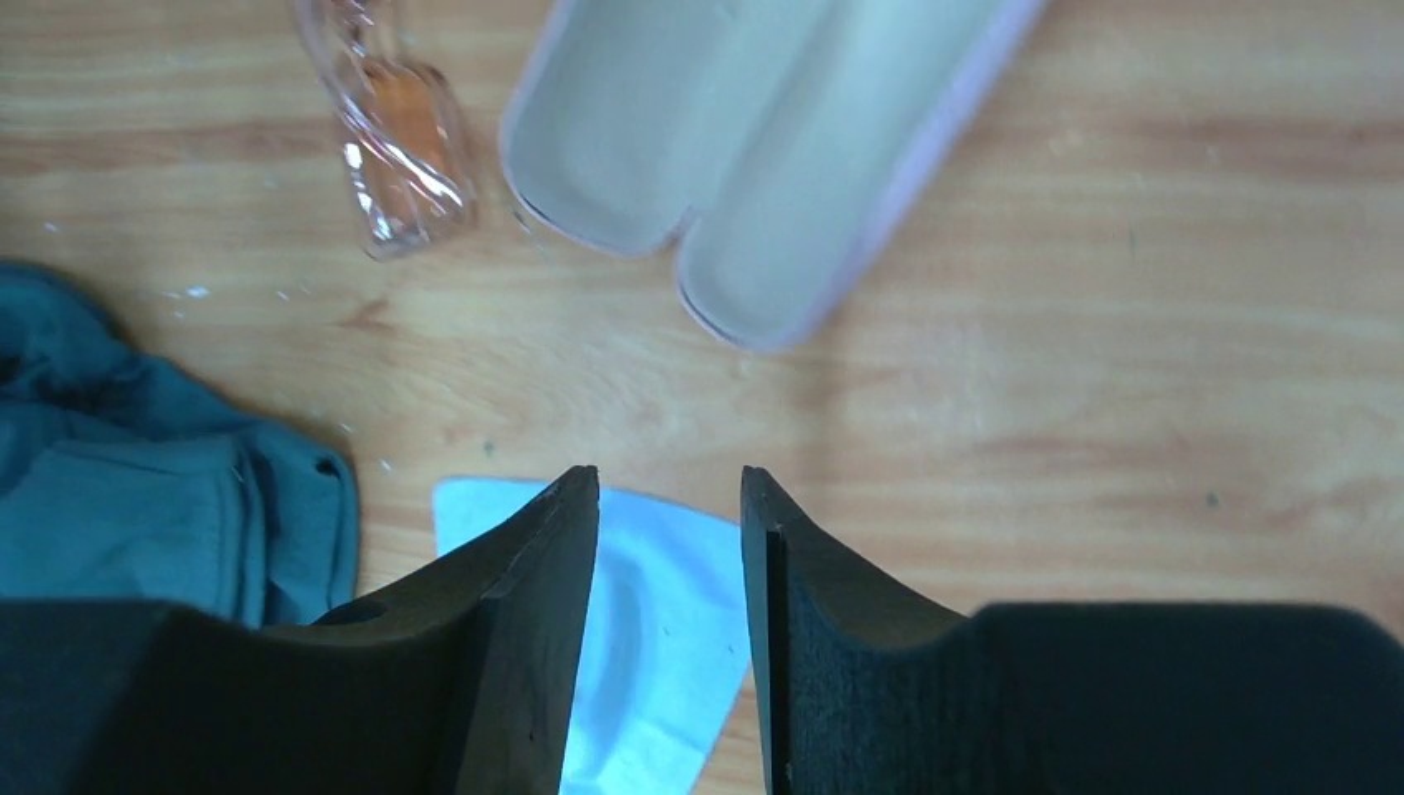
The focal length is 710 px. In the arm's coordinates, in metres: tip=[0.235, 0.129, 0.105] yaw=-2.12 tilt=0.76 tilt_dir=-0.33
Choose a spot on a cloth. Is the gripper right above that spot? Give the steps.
Cloth: at (664, 653)
Going straight down, the gripper lands at: (735, 418)
Offset right in the image: about -0.026 m
Offset up in the image: about -0.088 m
Image right, in the arm's axes = (cos(yaw), sin(yaw)) = (cos(-2.12), sin(-2.12)) = (-0.522, -0.853)
Image up, in the arm's axes = (-sin(yaw), cos(yaw)) = (0.853, -0.522)
Move = offset right * image right + offset up * image up = -0.026 * (-0.522, -0.853) + (-0.088) * (0.853, -0.522) = (-0.061, 0.068) m
Target = tip + move = (0.235, 0.129) + (-0.061, 0.068) = (0.174, 0.197) m
Distance to move = sqrt((-0.061)^2 + 0.068^2) = 0.091 m
Lined up (within 0.02 m)? 0.091 >= 0.02, so no
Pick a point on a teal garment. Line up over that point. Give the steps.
Teal garment: at (173, 501)
Going straight down, the gripper lands at: (735, 418)
Offset right in the image: about -0.195 m
Offset up in the image: about -0.030 m
Image right, in the arm's axes = (cos(yaw), sin(yaw)) = (cos(-2.12), sin(-2.12)) = (-0.522, -0.853)
Image up, in the arm's axes = (-sin(yaw), cos(yaw)) = (0.853, -0.522)
Move = offset right * image right + offset up * image up = -0.195 * (-0.522, -0.853) + (-0.030) * (0.853, -0.522) = (0.076, 0.182) m
Target = tip + move = (0.235, 0.129) + (0.076, 0.182) = (0.311, 0.311) m
Distance to move = sqrt(0.076^2 + 0.182^2) = 0.197 m
Lined up already (within 0.02 m)? 0.197 >= 0.02, so no
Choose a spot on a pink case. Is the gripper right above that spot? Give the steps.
Pink case: at (734, 125)
Going straight down, the gripper lands at: (735, 418)
Offset right in the image: about -0.001 m
Offset up in the image: about 0.093 m
Image right, in the arm's axes = (cos(yaw), sin(yaw)) = (cos(-2.12), sin(-2.12)) = (-0.522, -0.853)
Image up, in the arm's axes = (-sin(yaw), cos(yaw)) = (0.853, -0.522)
Move = offset right * image right + offset up * image up = -0.001 * (-0.522, -0.853) + 0.093 * (0.853, -0.522) = (0.080, -0.048) m
Target = tip + move = (0.235, 0.129) + (0.080, -0.048) = (0.315, 0.081) m
Distance to move = sqrt(0.080^2 + (-0.048)^2) = 0.093 m
Lined up (within 0.02 m)? 0.093 >= 0.02, so no
